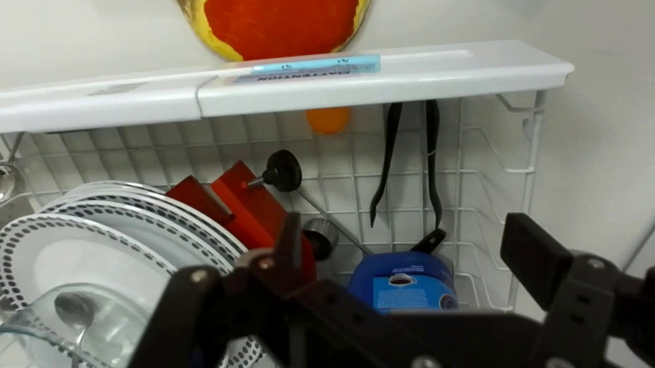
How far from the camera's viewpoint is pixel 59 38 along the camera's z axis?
36.8 centimetres

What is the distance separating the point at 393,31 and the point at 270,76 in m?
0.14

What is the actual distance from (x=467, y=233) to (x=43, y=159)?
0.48 meters

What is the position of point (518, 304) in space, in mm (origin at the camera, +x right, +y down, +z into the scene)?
(229, 146, 459)

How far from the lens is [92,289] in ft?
1.24

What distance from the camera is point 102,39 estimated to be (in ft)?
1.19

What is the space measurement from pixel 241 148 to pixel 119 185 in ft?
0.46

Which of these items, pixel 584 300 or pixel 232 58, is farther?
pixel 232 58

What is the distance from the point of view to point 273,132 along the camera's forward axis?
0.38 m

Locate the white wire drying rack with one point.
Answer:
(471, 79)

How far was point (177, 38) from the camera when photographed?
35.1cm

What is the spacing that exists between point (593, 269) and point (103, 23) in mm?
420

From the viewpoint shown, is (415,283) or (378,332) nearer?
(378,332)

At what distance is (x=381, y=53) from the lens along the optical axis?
0.28m

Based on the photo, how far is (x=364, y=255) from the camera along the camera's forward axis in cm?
44.5

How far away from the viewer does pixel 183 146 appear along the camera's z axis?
1.311 feet

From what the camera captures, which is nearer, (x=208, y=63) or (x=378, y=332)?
(x=378, y=332)

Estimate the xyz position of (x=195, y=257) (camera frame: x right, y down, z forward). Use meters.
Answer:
(-0.129, 0.069, 0.359)
